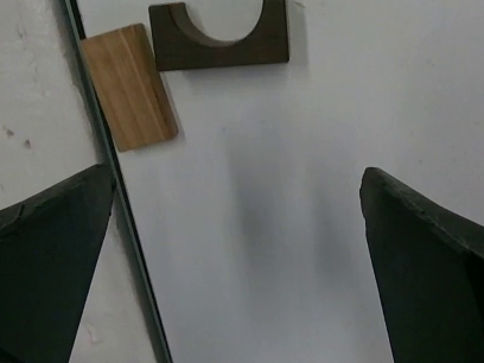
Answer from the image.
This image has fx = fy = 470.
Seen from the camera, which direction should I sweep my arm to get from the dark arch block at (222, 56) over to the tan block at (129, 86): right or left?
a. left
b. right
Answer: a
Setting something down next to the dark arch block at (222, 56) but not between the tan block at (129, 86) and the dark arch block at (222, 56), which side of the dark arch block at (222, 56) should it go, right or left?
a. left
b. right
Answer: b
